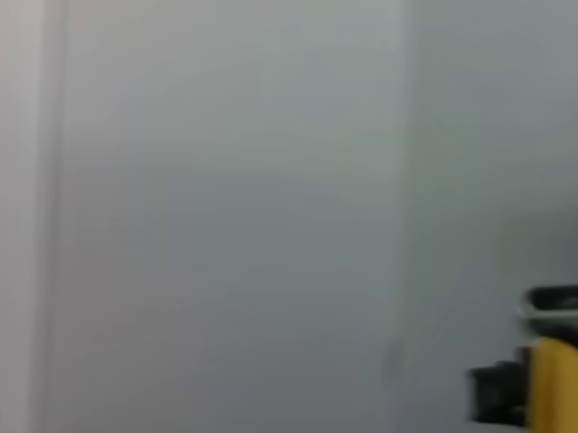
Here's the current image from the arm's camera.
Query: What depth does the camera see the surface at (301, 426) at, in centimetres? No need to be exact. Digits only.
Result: 97
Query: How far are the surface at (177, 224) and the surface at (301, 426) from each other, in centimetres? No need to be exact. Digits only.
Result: 26
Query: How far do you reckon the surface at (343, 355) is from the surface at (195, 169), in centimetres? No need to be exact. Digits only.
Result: 26
